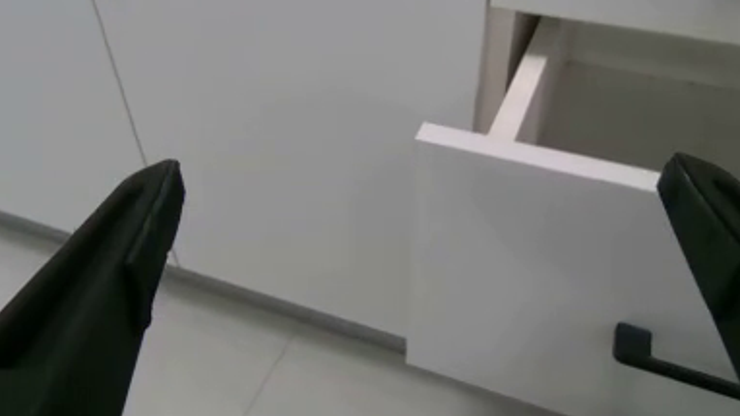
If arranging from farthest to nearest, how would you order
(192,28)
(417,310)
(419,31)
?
(192,28), (419,31), (417,310)

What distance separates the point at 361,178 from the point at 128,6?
10.30 inches

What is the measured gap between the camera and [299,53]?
54.1cm

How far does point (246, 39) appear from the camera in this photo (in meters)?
0.55

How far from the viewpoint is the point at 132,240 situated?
10.5cm

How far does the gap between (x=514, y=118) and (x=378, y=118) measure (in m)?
0.16

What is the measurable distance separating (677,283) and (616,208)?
0.06 meters

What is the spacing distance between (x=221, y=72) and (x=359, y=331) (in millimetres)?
376

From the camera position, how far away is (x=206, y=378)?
2.594 feet

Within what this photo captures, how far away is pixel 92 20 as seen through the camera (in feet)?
1.98

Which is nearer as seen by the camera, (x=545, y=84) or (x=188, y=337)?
(x=545, y=84)

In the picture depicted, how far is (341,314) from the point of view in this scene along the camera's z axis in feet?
2.39

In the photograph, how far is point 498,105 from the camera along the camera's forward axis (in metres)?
0.51

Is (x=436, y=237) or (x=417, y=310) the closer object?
(x=436, y=237)

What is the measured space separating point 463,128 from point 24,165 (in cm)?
57.4

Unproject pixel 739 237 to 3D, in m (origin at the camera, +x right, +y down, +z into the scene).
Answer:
(0.062, 0.005, 0.104)

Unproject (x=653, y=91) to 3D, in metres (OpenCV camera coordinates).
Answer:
(0.294, -0.120, 0.651)

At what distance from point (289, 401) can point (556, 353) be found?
0.45 meters

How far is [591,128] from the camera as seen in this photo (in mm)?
616

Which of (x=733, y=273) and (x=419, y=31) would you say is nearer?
(x=733, y=273)

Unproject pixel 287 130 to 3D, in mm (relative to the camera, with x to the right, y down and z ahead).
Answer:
(-77, -72, 596)

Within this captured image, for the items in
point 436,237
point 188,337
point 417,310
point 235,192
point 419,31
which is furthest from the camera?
point 188,337

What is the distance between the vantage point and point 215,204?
69.8cm
